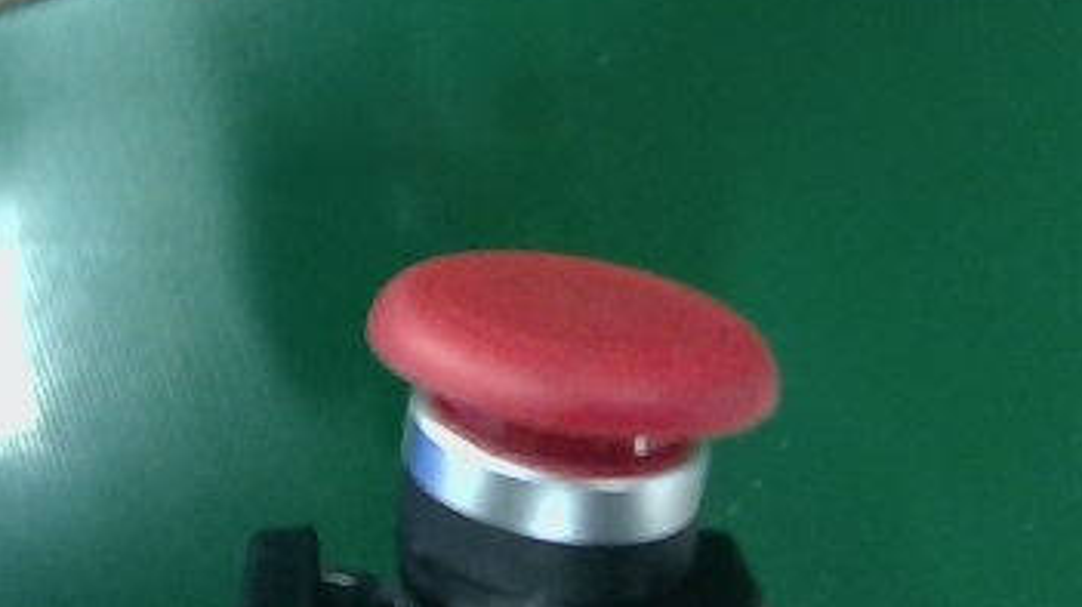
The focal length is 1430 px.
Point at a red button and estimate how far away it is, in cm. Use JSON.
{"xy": [584, 365], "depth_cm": 13.3}
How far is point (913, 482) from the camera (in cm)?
19.3
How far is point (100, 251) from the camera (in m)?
0.195
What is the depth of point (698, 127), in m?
0.193
